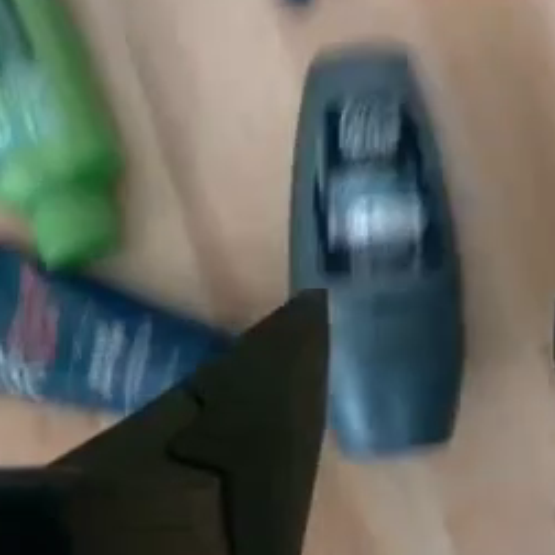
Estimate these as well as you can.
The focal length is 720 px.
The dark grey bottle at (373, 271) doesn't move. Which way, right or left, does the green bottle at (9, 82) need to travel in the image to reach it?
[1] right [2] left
[1]
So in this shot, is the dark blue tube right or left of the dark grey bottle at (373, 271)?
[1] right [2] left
[2]
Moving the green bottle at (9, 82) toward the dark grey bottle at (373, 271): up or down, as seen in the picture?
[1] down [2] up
[1]
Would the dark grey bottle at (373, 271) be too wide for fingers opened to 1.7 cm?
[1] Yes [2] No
[1]
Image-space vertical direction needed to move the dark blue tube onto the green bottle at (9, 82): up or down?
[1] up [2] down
[1]
